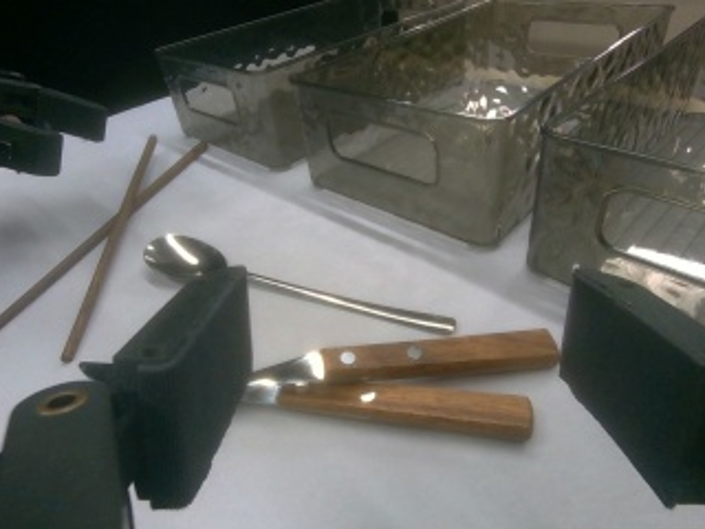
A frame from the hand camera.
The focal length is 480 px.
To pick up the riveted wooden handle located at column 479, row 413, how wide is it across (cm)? 1.4
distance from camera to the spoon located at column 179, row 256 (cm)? 27.6
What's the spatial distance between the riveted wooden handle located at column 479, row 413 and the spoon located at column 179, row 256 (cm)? 18.9
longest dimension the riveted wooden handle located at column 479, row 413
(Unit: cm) 9.5
